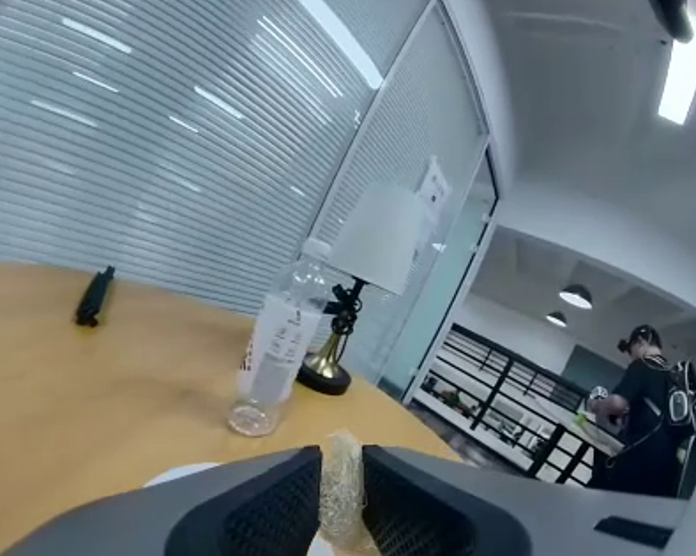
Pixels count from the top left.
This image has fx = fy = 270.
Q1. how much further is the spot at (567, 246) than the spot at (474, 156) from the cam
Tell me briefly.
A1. The spot at (567, 246) is farther by 1.0 ft.

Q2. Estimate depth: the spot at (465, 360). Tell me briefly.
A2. 9.8 ft.

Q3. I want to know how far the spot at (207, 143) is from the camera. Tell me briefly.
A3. 2.0 ft or so.

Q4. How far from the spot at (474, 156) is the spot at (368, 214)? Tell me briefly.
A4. Close to 6.1 ft.

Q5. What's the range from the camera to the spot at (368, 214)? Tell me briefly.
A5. Roughly 1.5 ft from the viewpoint.

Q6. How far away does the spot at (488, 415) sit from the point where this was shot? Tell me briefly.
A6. 8.1 ft or so.

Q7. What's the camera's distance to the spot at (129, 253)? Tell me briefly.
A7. 1.8 ft.

